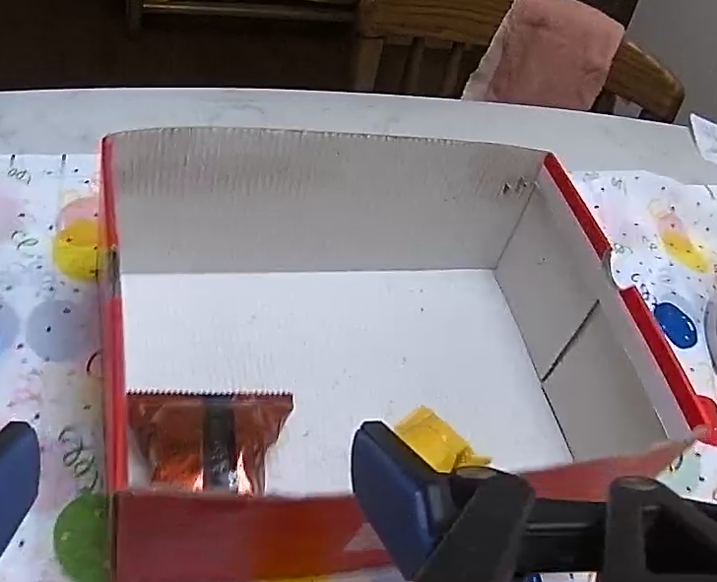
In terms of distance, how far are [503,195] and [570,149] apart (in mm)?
251

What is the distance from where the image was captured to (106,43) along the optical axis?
1923mm

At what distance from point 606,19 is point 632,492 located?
91.3 cm

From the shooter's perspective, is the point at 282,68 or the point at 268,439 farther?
the point at 282,68

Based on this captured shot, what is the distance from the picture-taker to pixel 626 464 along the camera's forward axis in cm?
32.2

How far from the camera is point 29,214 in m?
0.460

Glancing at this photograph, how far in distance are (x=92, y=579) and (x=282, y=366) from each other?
0.555 ft

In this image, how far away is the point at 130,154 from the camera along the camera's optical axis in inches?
15.09

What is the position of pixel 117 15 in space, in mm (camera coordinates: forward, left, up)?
(2040, 706, 842)

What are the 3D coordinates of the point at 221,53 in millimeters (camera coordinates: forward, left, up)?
(1999, 376, 676)

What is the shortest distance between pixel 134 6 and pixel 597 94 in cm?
147.4

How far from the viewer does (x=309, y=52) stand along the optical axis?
2113mm

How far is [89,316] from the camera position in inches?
16.50

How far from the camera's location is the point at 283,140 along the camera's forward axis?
411 millimetres

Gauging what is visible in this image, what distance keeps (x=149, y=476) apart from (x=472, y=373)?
22.7 centimetres

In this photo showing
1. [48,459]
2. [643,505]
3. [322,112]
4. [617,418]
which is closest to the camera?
[643,505]

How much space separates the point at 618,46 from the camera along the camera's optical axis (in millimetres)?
885

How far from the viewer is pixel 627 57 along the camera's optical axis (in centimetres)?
88.8

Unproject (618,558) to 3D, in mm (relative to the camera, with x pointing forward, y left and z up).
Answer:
(81, -32, -32)

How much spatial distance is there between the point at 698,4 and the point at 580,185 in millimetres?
762

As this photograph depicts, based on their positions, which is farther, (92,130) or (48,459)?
(92,130)

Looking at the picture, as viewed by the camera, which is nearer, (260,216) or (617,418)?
(617,418)

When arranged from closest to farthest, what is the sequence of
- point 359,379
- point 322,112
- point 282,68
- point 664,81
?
point 359,379
point 322,112
point 664,81
point 282,68
